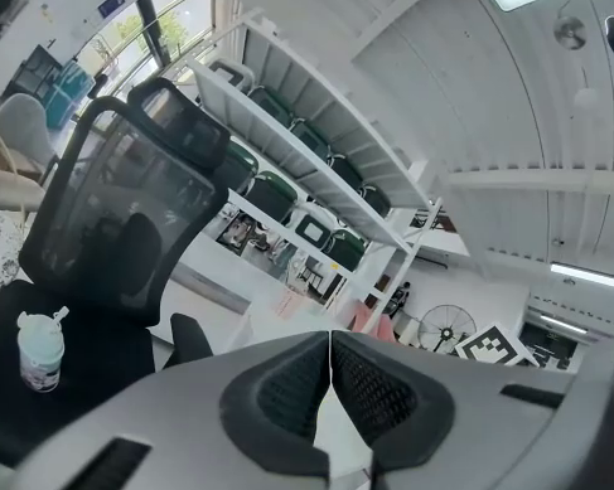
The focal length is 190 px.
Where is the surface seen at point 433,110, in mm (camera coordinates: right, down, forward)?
(1367, -1521, 1574)

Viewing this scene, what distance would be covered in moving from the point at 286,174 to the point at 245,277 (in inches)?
36.44

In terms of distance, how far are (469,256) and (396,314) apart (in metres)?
2.732

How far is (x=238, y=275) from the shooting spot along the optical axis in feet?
4.304

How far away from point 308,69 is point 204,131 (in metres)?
0.848

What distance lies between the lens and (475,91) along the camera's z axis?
1.049 meters

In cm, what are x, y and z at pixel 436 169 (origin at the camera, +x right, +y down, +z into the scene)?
(169.1, -100.6, 206.7)

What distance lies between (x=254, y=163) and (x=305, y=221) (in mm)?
494

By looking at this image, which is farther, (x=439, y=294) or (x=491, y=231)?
(x=439, y=294)

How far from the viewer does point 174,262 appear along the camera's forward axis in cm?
57.0

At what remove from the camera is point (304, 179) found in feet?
4.868

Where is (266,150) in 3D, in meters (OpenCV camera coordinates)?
(-0.331, -0.744, 1.417)

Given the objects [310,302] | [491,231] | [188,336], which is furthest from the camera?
[491,231]

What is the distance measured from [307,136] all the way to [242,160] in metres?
0.429

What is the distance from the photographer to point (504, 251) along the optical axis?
2.583 m

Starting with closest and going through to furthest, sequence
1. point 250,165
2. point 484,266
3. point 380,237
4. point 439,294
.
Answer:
1. point 250,165
2. point 380,237
3. point 484,266
4. point 439,294

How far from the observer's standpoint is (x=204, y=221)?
2.044 ft

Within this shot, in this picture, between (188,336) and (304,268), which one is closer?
(188,336)

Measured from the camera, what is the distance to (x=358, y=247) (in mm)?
1432

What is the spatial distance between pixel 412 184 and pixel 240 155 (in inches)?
51.09

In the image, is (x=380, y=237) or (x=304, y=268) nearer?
(x=380, y=237)

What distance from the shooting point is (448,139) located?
176.0 centimetres

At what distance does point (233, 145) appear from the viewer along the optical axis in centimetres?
105.4
